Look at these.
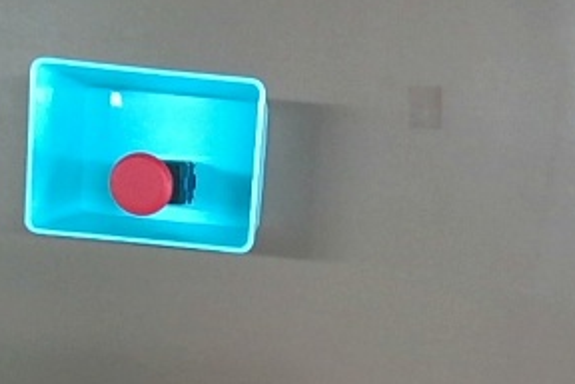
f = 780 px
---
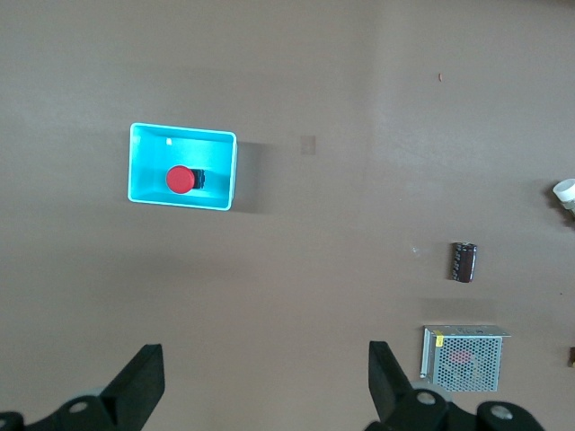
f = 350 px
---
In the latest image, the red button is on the left.
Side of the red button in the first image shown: left.
